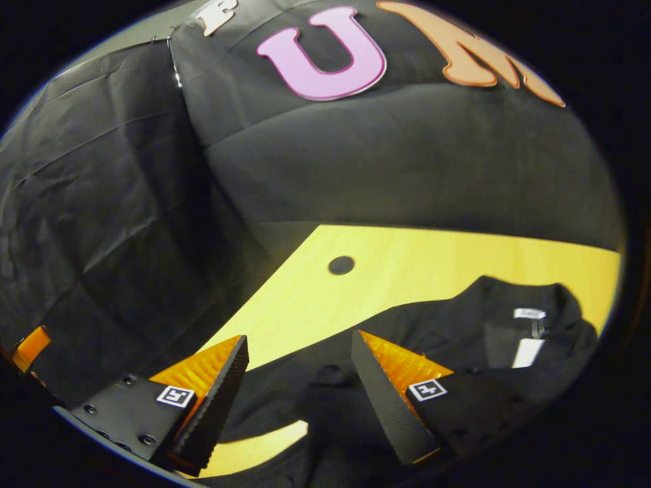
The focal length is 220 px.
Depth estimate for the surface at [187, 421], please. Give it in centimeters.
4.0 cm.

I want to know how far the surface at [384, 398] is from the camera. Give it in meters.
0.081 m.

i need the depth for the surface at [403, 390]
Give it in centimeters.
7.1 cm.

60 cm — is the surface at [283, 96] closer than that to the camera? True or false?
True.

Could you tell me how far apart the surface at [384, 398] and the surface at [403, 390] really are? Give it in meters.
0.017 m.

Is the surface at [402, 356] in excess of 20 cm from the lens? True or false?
False.

